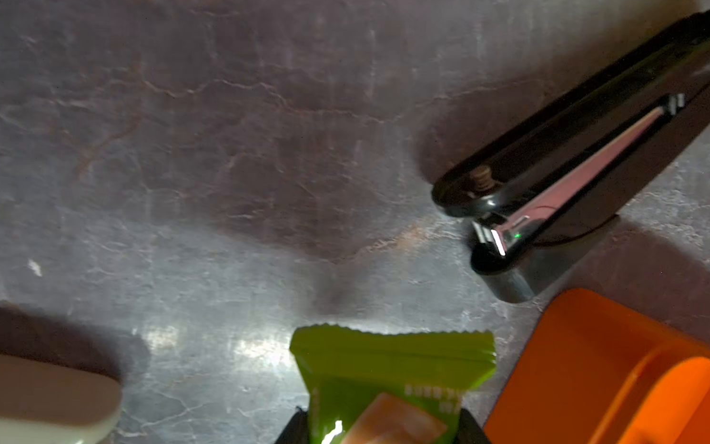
Q: Of the two, the spot at (x=507, y=377) and the spot at (x=79, y=174), which one is farther back?
A: spot at (x=507, y=377)
Q: How far is the spot at (x=507, y=377) to the spot at (x=306, y=116)? Measure in centimetres.
A: 17.2
Q: Distance of the spot at (x=690, y=233) from the lens? Measure in centimetres.
A: 18.0
Q: Checking: how far is the spot at (x=306, y=116) from my camera right now? Measure in centimetres.
A: 12.8
Q: depth of the spot at (x=403, y=101)
Measure in centimetres.
A: 13.4
Q: I'd like the distance from the camera to the spot at (x=536, y=12). Measure in centimetres.
A: 13.5
